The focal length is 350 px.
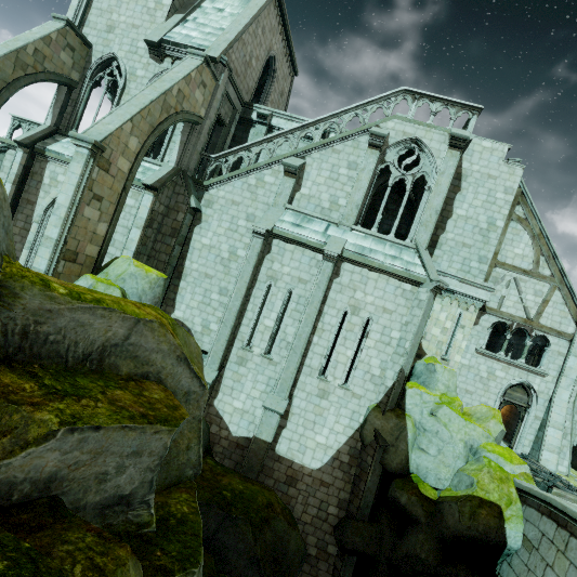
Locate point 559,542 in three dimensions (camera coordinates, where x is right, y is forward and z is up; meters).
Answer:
(6.57, 7.75, -6.18)

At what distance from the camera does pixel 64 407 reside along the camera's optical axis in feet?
15.2

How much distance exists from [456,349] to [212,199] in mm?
13625

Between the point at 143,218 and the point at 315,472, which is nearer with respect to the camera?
the point at 315,472

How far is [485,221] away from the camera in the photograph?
1700cm

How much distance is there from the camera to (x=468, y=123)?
1603 cm

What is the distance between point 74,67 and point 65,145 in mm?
3931

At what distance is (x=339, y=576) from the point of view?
12.0 metres

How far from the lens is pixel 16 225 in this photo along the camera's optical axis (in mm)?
16932

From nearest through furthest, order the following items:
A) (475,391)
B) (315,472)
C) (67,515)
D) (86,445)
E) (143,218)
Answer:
(67,515), (86,445), (315,472), (143,218), (475,391)

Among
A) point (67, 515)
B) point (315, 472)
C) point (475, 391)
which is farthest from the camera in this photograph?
point (475, 391)

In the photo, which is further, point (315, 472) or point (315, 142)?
point (315, 142)

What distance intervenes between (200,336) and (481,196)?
15253 millimetres

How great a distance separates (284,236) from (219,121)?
8102 millimetres

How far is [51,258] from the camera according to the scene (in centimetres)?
1149

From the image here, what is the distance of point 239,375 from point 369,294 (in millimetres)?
6385

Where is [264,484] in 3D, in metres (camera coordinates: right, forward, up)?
(-0.94, 13.39, -7.87)

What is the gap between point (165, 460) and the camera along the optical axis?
262 inches

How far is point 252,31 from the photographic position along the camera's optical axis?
61.4 ft

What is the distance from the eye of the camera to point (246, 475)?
1297 cm

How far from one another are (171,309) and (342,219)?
893 cm

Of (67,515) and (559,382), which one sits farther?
(559,382)

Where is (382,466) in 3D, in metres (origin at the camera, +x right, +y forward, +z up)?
(3.60, 12.65, -6.80)
